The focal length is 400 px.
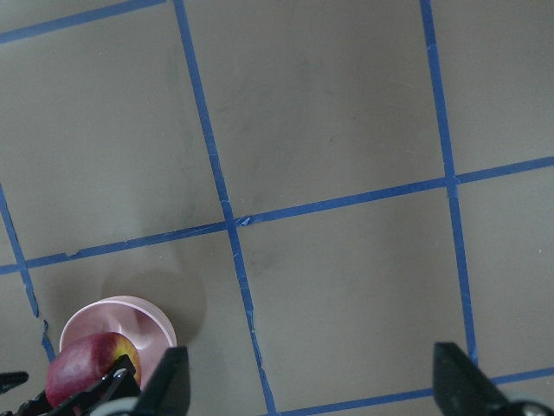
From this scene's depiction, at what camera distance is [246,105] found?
0.410 metres

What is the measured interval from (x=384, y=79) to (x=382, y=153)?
2.90 inches

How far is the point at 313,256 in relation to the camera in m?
0.437

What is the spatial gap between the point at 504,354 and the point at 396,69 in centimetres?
33.5

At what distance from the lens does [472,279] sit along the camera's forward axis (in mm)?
435

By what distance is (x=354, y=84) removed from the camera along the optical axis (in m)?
0.402

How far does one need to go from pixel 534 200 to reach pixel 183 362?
1.359 ft

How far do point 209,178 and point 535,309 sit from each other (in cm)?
38.3

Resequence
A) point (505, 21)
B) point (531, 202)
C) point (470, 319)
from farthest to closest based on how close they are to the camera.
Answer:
point (470, 319)
point (531, 202)
point (505, 21)

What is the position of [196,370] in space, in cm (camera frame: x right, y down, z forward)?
(-9.6, 18.8, 47.0)

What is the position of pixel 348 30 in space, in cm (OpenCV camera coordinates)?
(6.9, -17.5, 39.3)

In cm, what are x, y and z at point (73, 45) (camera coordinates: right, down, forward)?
(-20.8, -16.6, 40.6)

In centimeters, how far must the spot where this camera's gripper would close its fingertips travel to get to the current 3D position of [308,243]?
27.6

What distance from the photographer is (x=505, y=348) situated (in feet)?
1.474

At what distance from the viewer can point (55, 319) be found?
0.465 metres

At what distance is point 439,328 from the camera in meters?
0.447

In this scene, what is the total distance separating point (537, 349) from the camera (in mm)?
448

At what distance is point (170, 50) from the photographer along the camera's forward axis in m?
0.403

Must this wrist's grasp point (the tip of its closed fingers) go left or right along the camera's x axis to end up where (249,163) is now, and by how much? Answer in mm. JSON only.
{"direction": "left", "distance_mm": 42}

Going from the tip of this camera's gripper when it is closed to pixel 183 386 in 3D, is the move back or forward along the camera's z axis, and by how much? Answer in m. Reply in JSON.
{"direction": "back", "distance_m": 0.024}

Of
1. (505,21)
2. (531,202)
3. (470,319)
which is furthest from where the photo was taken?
(470,319)

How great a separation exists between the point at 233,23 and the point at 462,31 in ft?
0.734

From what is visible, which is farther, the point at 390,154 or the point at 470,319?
the point at 470,319

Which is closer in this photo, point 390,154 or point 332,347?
point 390,154

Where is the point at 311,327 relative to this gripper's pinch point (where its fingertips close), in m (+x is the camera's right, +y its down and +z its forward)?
(0.025, 0.075, 0.292)

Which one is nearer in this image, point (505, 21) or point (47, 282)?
point (505, 21)

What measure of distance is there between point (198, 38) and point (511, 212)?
0.368 metres
